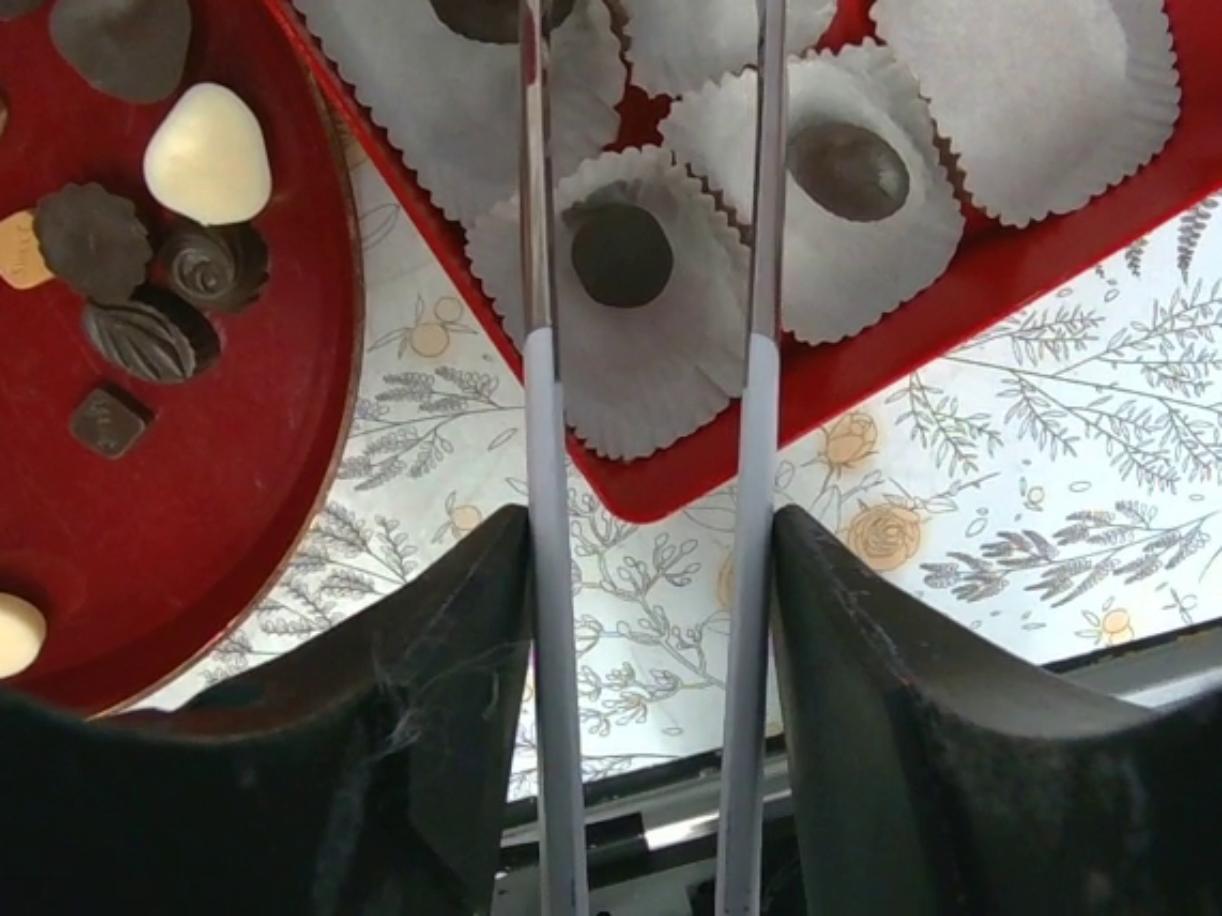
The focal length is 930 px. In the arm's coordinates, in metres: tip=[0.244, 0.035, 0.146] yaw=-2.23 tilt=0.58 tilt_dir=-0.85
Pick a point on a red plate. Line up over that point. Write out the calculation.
Red plate: pixel (138, 542)
Where the gripper would land: (600, 343)
Error right in the image ≈ -0.146 m
Error up in the image ≈ -0.061 m
Image right, in the arm's axes = (cos(yaw), sin(yaw)) = (cos(-2.23), sin(-2.23)) = (-0.612, -0.790)
Image up, in the arm's axes = (-sin(yaw), cos(yaw)) = (0.790, -0.612)
Move = error right × image right + error up × image up = -0.146 × (-0.612, -0.790) + (-0.061) × (0.790, -0.612) = (0.041, 0.153) m
Goal = tip + move = (0.244, 0.035) + (0.041, 0.153) = (0.285, 0.188) m
Distance to move = √(0.041² + 0.153²) = 0.158 m
Lined up before moving (within 0.02 m)? 0.158 ≥ 0.02, so no
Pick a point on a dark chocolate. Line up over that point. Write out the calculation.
Dark chocolate: pixel (120, 22)
Where the gripper would land: (600, 343)
Error right in the image ≈ -0.117 m
Error up in the image ≈ 0.087 m
Image right, in the arm's axes = (cos(yaw), sin(yaw)) = (cos(-2.23), sin(-2.23)) = (-0.612, -0.790)
Image up, in the arm's axes = (-sin(yaw), cos(yaw)) = (0.790, -0.612)
Move = error right × image right + error up × image up = -0.117 × (-0.612, -0.790) + 0.087 × (0.790, -0.612) = (0.140, 0.039) m
Goal = tip + move = (0.244, 0.035) + (0.140, 0.039) = (0.384, 0.074) m
Distance to move = √(0.140² + 0.039²) = 0.145 m
Lined up before moving (within 0.02 m)? 0.145 ≥ 0.02, so no
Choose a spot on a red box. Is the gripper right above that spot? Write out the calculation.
Red box: pixel (1015, 264)
Where the gripper would land: (600, 343)
Error right in the image ≈ 0.118 m
Error up in the image ≈ 0.023 m
Image right, in the arm's axes = (cos(yaw), sin(yaw)) = (cos(-2.23), sin(-2.23)) = (-0.612, -0.790)
Image up, in the arm's axes = (-sin(yaw), cos(yaw)) = (0.790, -0.612)
Move = error right × image right + error up × image up = 0.118 × (-0.612, -0.790) + 0.023 × (0.790, -0.612) = (-0.054, -0.107) m
Goal = tip + move = (0.244, 0.035) + (-0.054, -0.107) = (0.190, -0.072) m
Distance to move = √((-0.054)² + (-0.107)²) = 0.120 m
Lined up (within 0.02 m)? 0.120 ≥ 0.02, so no
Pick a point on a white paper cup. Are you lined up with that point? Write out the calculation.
White paper cup: pixel (1021, 18)
Where the gripper would land: (600, 343)
Error right in the image ≈ 0.125 m
Error up in the image ≈ 0.090 m
Image right, in the arm's axes = (cos(yaw), sin(yaw)) = (cos(-2.23), sin(-2.23)) = (-0.612, -0.790)
Image up, in the arm's axes = (-sin(yaw), cos(yaw)) = (0.790, -0.612)
Move = error right × image right + error up × image up = 0.125 × (-0.612, -0.790) + 0.090 × (0.790, -0.612) = (-0.005, -0.154) m
Goal = tip + move = (0.244, 0.035) + (-0.005, -0.154) = (0.239, -0.119) m
Distance to move = √((-0.005)² + (-0.154)²) = 0.154 m
Lined up (within 0.02 m)? 0.154 ≥ 0.02, so no
